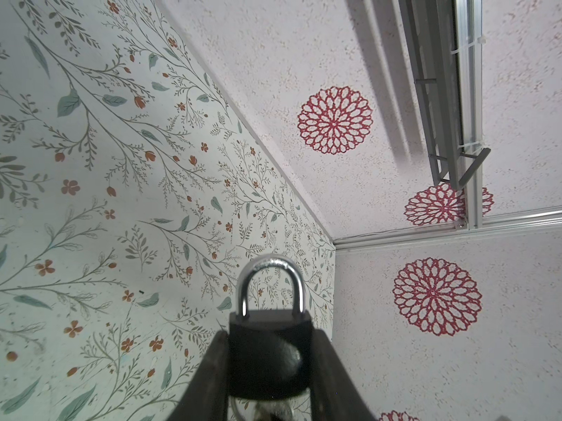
Question: Point to the black padlock. If it isn't there, say "unknown".
Answer: (270, 359)

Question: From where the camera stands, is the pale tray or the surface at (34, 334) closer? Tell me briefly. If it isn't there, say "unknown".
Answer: unknown

